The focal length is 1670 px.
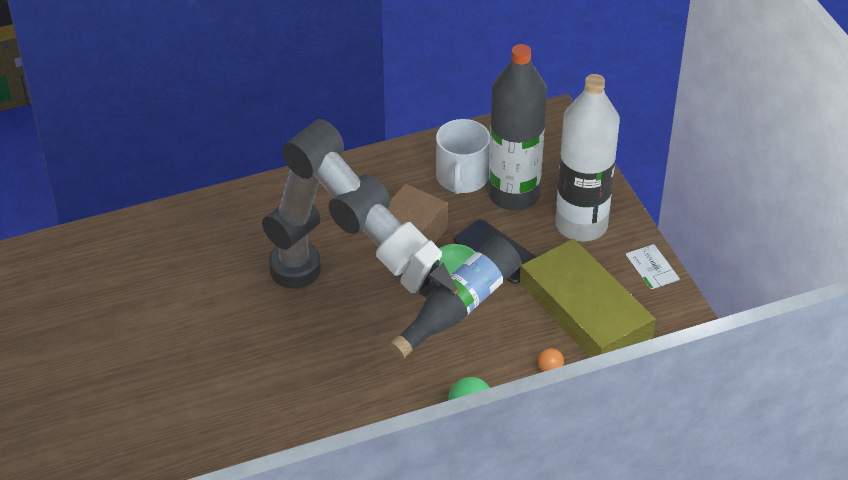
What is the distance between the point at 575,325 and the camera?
8.459 feet

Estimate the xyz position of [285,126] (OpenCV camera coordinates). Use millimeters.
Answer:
(-334, -274, 4030)

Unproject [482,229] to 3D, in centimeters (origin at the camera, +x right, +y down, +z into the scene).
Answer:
(9.7, -1.7, 276.1)

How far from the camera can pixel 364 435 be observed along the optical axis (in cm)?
189.4

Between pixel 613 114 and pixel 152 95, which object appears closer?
pixel 613 114

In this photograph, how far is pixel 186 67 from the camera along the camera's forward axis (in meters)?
3.794

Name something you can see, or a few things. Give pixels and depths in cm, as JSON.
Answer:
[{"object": "bottle", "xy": [587, 163], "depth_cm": 262.6}]

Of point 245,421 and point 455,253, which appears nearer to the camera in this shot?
point 245,421

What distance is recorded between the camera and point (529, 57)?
102.71 inches

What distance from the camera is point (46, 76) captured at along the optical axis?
366.9 cm

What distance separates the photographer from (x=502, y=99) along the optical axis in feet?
8.668

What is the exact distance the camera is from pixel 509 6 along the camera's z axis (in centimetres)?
464.9

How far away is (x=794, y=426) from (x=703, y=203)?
3.240 ft

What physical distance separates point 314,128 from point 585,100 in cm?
43.2

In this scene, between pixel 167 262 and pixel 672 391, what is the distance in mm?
999

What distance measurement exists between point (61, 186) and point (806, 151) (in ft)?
6.202

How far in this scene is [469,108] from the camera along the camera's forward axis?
435.5cm

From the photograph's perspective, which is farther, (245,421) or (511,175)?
(511,175)
